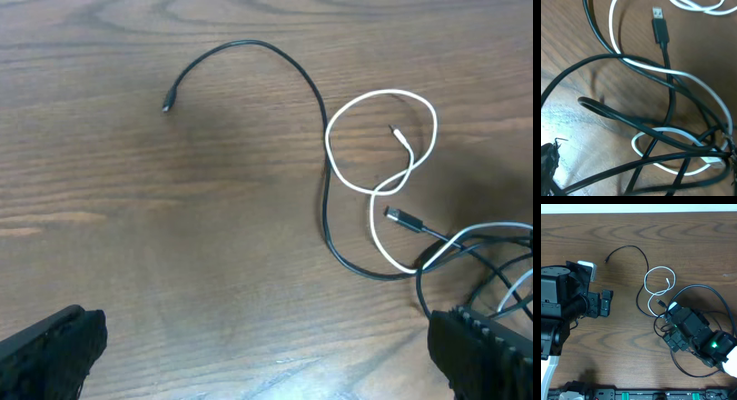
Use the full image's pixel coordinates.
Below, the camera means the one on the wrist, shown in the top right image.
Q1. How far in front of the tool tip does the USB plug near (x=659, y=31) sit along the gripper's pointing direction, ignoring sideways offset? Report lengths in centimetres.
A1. 14 cm

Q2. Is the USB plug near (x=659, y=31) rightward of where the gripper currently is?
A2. Yes

